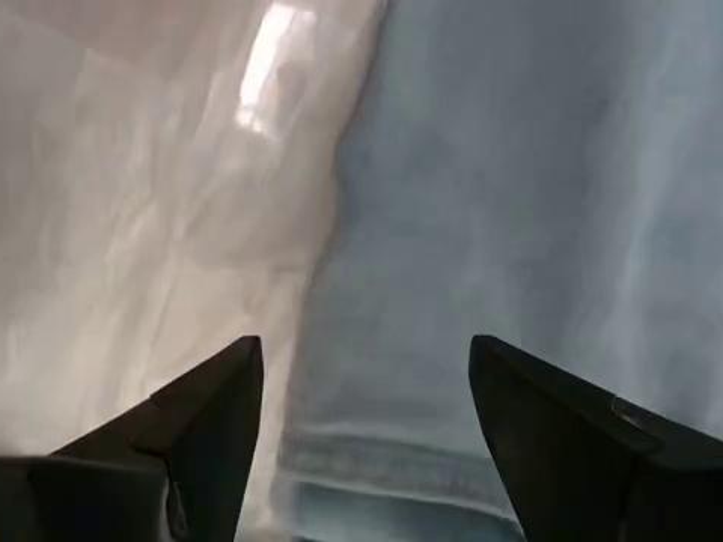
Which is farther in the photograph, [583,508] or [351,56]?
[351,56]

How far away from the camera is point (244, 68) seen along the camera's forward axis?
0.146m

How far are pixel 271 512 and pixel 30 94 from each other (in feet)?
0.568

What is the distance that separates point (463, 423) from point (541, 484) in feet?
0.336

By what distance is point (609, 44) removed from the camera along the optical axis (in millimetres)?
151

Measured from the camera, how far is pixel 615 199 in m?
0.165

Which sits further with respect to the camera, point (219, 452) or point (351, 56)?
point (351, 56)

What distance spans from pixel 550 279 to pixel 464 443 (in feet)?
0.220

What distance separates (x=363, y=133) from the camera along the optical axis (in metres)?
0.153

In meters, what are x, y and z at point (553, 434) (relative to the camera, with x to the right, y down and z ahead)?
(0.029, 0.025, 0.076)

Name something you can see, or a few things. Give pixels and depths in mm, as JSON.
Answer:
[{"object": "white cover", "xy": [61, 226], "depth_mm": 155}]

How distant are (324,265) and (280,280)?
16mm

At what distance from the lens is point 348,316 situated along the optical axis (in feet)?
0.553

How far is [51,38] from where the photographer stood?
140 millimetres

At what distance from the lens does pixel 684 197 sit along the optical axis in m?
0.167

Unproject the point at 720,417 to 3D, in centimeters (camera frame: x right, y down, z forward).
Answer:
(12.9, 5.3, 18.6)

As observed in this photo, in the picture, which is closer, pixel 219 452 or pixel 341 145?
pixel 219 452

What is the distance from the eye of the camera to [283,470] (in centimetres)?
18.3
